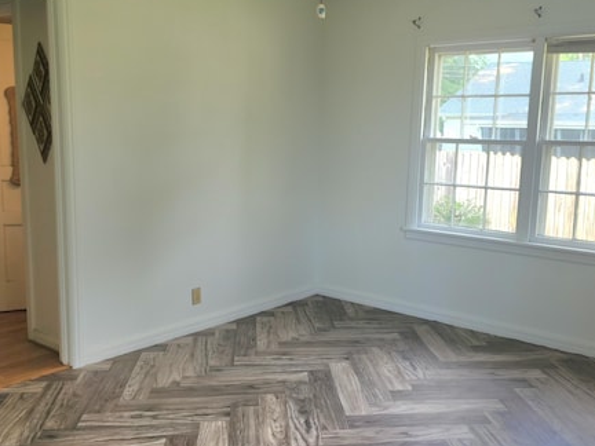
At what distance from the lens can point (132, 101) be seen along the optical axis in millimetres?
3610

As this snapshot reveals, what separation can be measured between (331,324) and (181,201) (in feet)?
4.81

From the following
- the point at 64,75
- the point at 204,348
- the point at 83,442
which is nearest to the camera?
the point at 83,442

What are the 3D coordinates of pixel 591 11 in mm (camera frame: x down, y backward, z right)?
(-1338, -3559, 1860)

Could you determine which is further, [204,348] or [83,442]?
[204,348]

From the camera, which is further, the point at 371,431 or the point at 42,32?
the point at 42,32

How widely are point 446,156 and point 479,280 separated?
3.21 feet

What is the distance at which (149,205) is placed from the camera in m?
3.80

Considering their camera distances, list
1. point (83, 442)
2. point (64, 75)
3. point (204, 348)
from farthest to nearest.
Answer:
point (204, 348) > point (64, 75) > point (83, 442)

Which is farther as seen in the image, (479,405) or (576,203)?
(576,203)

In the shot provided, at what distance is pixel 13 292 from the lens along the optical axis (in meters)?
4.64

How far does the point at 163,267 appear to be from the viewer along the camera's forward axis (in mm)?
3956

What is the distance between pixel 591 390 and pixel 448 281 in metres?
1.36

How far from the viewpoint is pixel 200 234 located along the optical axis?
4177mm

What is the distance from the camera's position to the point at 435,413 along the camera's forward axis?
3.05 metres

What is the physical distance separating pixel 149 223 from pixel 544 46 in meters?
2.88

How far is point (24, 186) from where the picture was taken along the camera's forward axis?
3818 mm

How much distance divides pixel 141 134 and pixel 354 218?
1988 mm

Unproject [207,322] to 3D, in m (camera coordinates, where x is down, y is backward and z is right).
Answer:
(0.74, -4.30, -0.66)

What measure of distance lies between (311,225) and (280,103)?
3.62 ft

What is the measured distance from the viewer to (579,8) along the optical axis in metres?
3.61

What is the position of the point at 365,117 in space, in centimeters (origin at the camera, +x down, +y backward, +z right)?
(-87, -472, 56)

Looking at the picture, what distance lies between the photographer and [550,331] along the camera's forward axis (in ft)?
13.0
